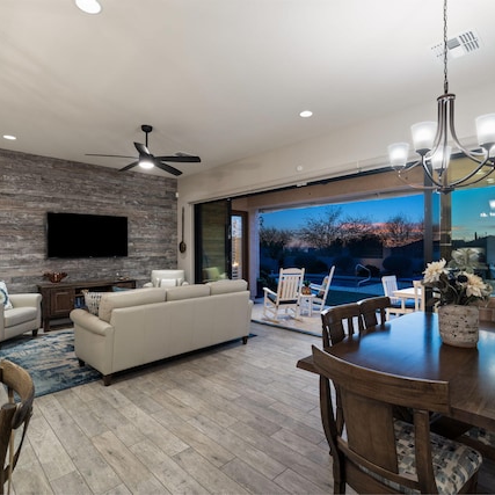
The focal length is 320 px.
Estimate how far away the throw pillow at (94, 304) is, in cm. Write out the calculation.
Endpoints: (94, 291), (94, 315)
True size: about 25.5 cm
Size in the image = 315 - 291 = 24 px
Distance = focal length * true size / size in the image = 320 * 25.5 / 24 = 340.0 cm
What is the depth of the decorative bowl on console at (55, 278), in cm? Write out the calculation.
Endpoints: (43, 275), (67, 275)
True size: about 41.8 cm
Size in the image = 67 - 43 = 24 px
Distance = focal length * true size / size in the image = 320 * 41.8 / 24 = 557.3 cm
